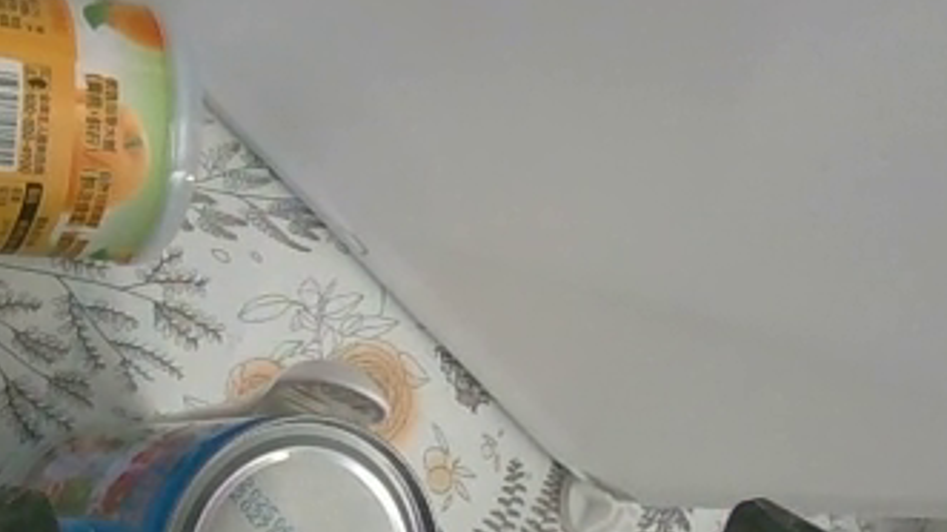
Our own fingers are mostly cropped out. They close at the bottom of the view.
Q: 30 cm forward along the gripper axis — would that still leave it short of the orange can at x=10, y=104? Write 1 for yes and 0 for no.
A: 0
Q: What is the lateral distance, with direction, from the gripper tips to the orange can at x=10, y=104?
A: 92 mm to the left
